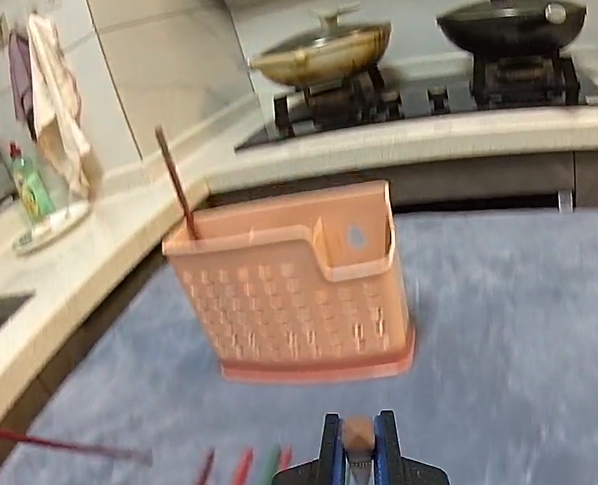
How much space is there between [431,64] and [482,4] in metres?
0.39

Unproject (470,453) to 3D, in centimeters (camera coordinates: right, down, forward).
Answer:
(11.9, 14.7, 29.6)

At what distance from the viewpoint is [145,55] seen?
992mm

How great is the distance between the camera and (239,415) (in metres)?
0.40

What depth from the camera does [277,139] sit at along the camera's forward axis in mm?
970

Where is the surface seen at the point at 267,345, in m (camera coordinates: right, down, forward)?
(-0.029, 0.090, 0.411)

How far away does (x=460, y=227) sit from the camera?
580 millimetres

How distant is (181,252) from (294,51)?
69.2 cm

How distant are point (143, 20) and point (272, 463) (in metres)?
1.00

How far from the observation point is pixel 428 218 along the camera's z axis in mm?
625

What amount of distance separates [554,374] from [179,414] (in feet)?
1.10

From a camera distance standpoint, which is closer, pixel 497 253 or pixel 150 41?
pixel 497 253

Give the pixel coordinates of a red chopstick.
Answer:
(51, 443)

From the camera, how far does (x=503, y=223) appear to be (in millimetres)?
558

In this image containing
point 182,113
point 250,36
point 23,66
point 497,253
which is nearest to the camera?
point 497,253

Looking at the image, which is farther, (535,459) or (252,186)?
(252,186)

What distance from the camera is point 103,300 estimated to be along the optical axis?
67.1 cm

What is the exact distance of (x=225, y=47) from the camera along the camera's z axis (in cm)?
130.8
